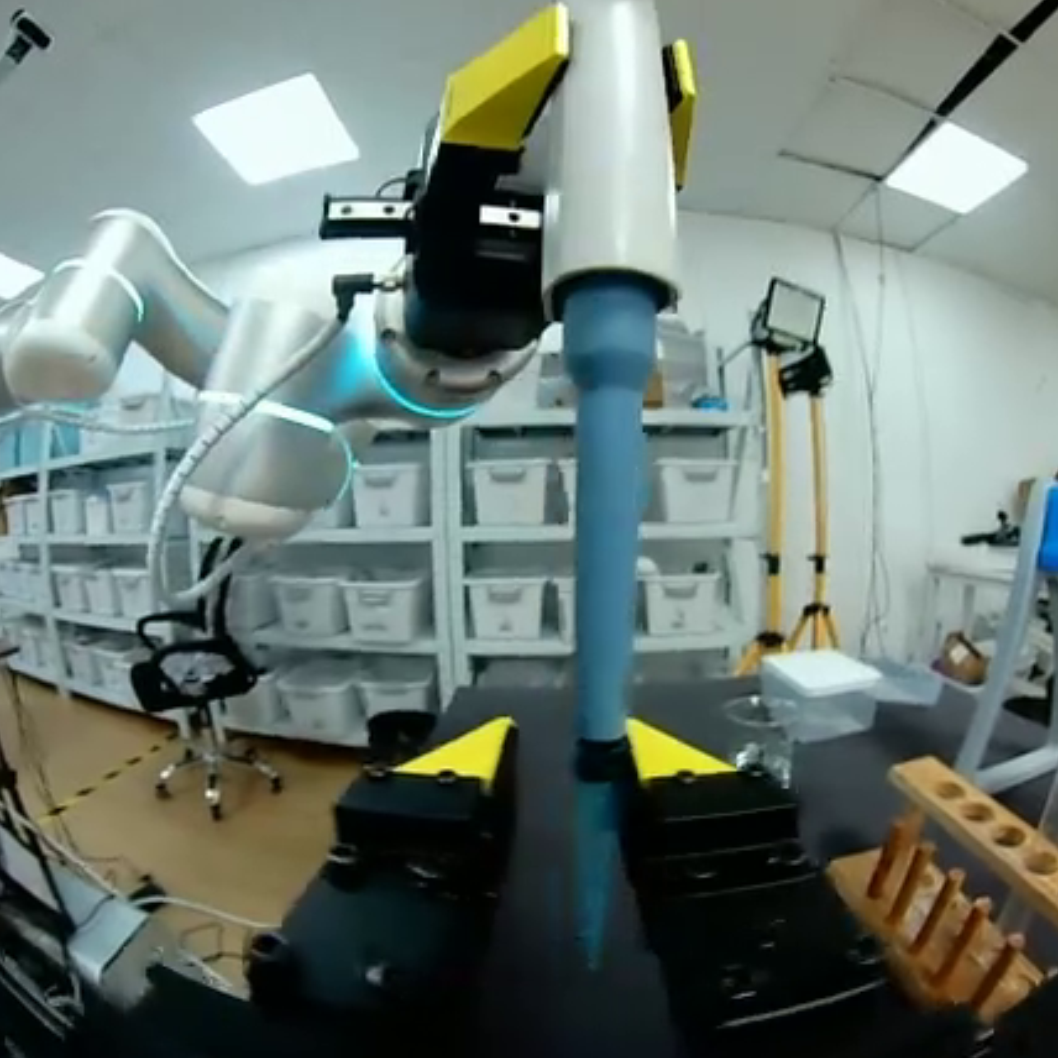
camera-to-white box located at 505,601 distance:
6 ft.
